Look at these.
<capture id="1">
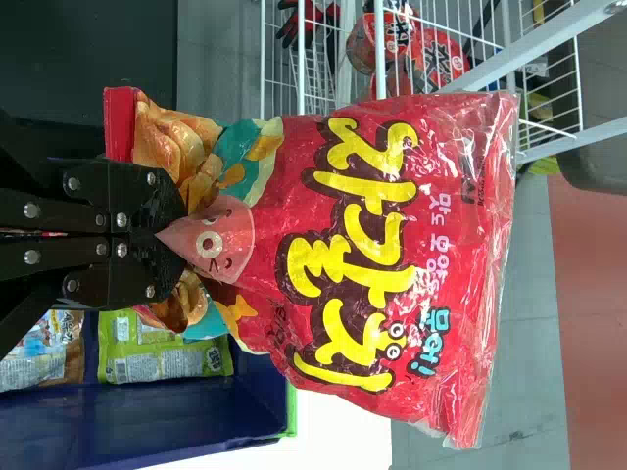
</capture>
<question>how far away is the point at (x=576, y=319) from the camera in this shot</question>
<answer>1.68 metres</answer>
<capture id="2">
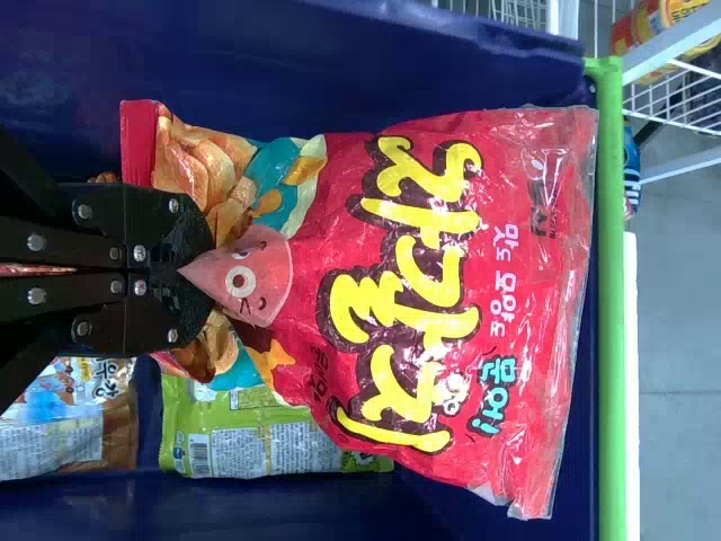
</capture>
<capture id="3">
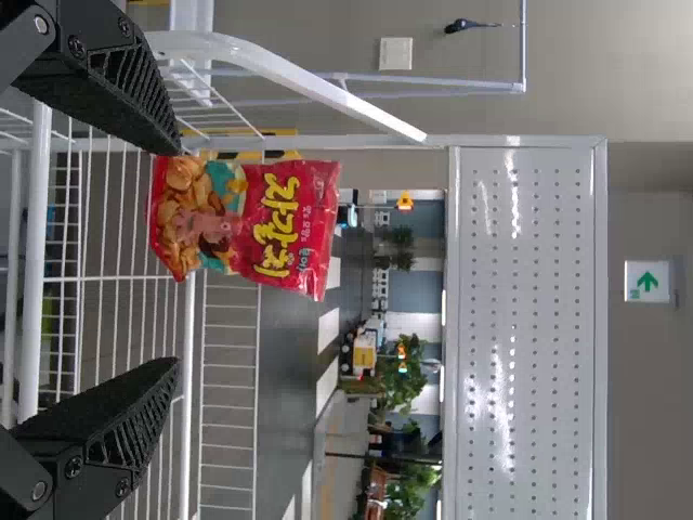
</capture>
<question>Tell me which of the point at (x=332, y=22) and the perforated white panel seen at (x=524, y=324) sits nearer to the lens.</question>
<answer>the perforated white panel seen at (x=524, y=324)</answer>
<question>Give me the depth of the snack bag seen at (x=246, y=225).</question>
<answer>0.47 metres</answer>
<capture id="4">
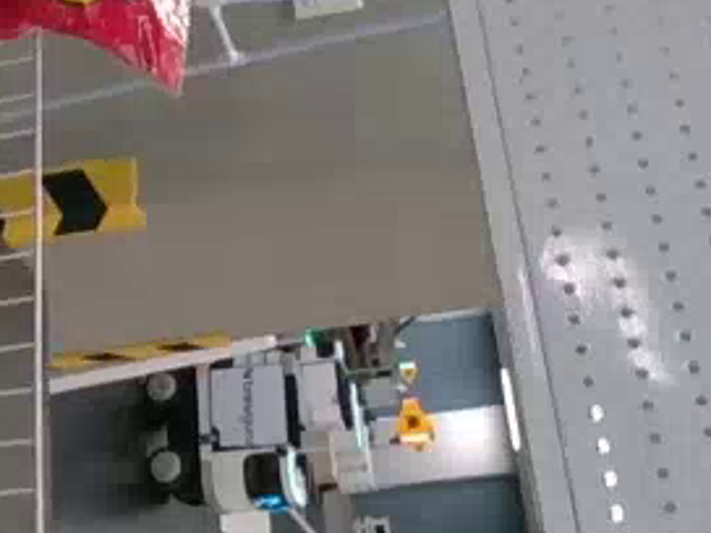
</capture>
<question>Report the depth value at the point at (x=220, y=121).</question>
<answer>1.78 metres</answer>
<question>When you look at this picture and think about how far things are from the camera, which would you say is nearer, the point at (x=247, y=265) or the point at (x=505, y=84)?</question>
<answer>the point at (x=505, y=84)</answer>
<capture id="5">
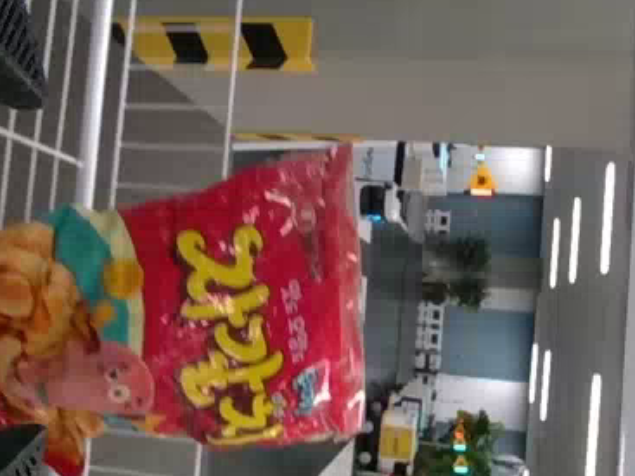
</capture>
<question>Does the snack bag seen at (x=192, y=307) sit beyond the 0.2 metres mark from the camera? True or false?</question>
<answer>true</answer>
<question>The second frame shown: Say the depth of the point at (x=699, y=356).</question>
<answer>1.40 metres</answer>
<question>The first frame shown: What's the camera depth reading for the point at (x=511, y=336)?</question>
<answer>1.56 metres</answer>
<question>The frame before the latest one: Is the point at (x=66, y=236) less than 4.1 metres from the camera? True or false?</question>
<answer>true</answer>
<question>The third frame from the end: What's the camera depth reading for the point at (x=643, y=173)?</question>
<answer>1.84 metres</answer>
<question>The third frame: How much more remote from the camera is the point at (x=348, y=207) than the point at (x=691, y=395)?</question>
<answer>2.37 metres</answer>
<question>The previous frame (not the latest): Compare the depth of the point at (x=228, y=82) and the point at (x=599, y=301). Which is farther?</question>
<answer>the point at (x=228, y=82)</answer>
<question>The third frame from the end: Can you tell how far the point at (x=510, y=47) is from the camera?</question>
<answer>1.52 metres</answer>
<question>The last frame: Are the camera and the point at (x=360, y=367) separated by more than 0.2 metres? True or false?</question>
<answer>true</answer>
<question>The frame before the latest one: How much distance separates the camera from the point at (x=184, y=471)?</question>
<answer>4.68 metres</answer>
